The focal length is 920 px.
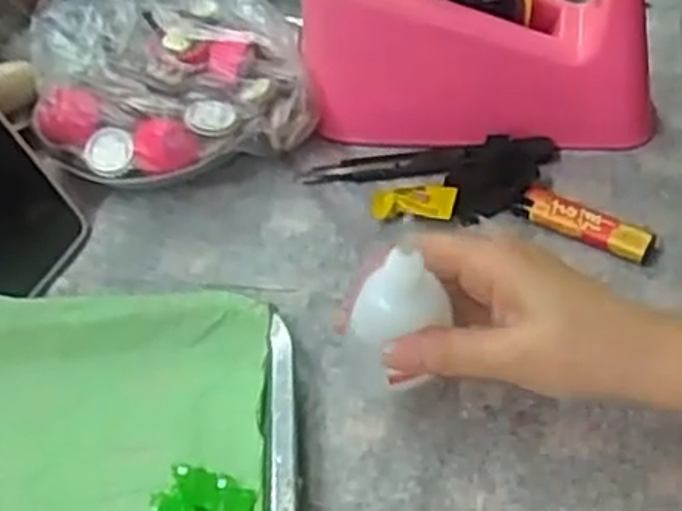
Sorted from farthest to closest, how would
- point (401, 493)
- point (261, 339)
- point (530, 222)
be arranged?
point (530, 222)
point (261, 339)
point (401, 493)

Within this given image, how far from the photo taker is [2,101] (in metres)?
0.56

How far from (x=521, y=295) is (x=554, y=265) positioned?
0.02 m

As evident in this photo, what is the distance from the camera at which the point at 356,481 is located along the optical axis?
41.2 cm

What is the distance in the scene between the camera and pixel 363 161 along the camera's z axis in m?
0.54

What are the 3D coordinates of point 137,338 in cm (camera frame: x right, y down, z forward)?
(-9.2, 3.9, 46.2)

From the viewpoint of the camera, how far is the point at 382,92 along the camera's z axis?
533mm

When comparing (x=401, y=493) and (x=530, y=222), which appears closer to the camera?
(x=401, y=493)

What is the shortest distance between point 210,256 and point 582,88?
223 mm

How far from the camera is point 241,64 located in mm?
542

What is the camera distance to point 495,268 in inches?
14.54

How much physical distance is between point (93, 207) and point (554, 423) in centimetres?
28.0

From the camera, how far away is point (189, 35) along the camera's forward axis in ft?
1.78

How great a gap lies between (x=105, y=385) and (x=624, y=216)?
279mm

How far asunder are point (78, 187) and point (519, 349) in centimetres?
28.6

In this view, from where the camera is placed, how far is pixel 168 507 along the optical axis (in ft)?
1.32

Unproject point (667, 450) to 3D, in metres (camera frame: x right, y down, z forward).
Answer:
(0.148, 0.089, 0.398)

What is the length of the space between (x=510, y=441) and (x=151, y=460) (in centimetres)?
16.0

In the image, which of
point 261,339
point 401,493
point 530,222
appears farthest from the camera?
point 530,222

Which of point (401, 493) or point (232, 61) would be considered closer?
point (401, 493)

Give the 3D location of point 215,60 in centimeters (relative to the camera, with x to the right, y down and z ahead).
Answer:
(-6.7, -10.9, 54.2)

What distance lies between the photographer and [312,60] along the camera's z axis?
532mm
